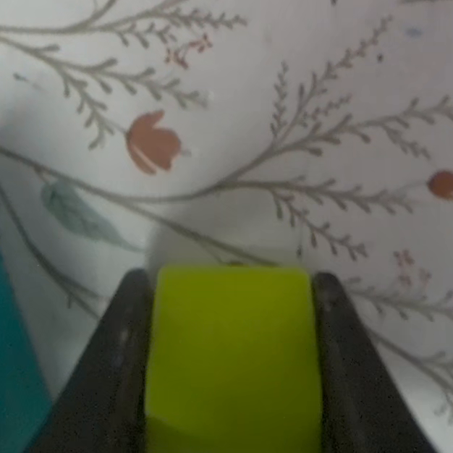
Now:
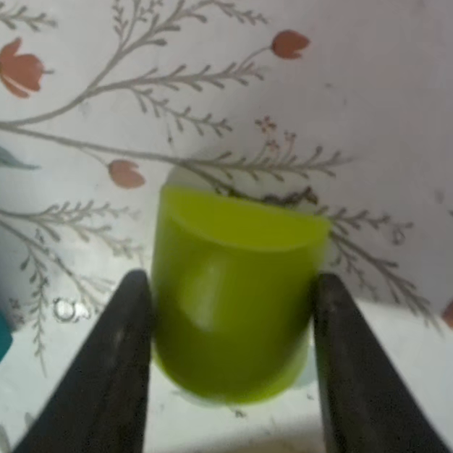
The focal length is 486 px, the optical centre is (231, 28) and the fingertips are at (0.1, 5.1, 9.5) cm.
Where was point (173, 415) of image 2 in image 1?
out of view
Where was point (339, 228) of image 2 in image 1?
[451, 376]
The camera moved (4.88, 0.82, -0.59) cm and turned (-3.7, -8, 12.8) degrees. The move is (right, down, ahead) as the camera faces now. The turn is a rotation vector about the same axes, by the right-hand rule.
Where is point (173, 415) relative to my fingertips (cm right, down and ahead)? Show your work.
Match in image 1: out of view, so can't triangulate
Depth by eye ≈ 11.3 cm
Right of the camera ≈ -1.4 cm
Down from the camera ≈ 8.4 cm
From the fingertips = (right, down, depth) − fingertips = (-1.4, 8.4, 11.3) − (0.1, 5.1, 9.5) = (-1.5, 3.3, 1.8) cm
Between the fingers? no
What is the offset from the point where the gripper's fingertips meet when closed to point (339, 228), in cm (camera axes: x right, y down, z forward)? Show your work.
Match in image 1: (451, 376)
Lens distortion: small
Without the rotation = (451, 376) rotated by (3.7, 8, -12.8) degrees = (601, 292)
Disparity in x = 601 − 339 = 262 px
Pixels from centre = 601 − 231 = 370 px
Depth = (focal length × move right − pixels from centre × move ahead) / disparity = (486 × 4.88 − 370 × (-0.59)) / 262 = (2371.68 − (-218.3)) / 262 = 2589.98 / 262 = 9.9 cm
Right of the camera ≈ 2.2 cm
Down from the camera ≈ 3.8 cm
From the fingertips = (right, down, depth) − fingertips = (2.2, 3.8, 9.9) − (0.1, 5.1, 9.5) = (2.1, -1.3, 0.4) cm
Between the fingers? maybe
